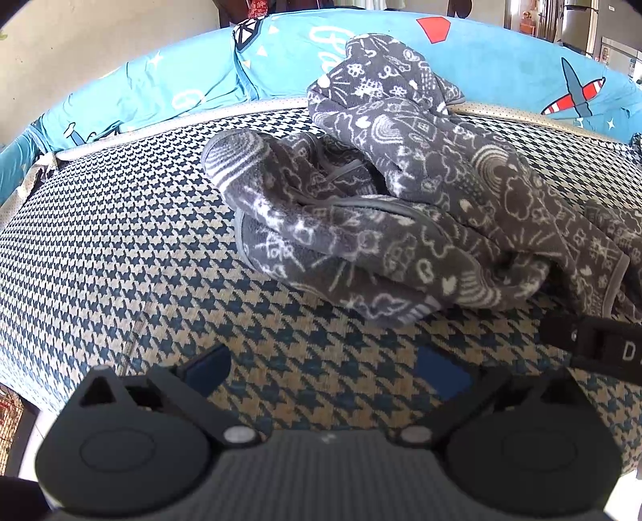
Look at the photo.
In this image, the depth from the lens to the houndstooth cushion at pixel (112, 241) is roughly 12.2 inches.
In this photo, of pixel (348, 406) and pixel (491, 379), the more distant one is pixel (348, 406).
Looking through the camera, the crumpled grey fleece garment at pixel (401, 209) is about 7.3 inches away.
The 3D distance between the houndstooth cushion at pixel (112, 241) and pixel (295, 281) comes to 11.2 inches.
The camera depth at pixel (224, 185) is 6.2 inches.
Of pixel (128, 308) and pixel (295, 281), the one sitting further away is pixel (128, 308).
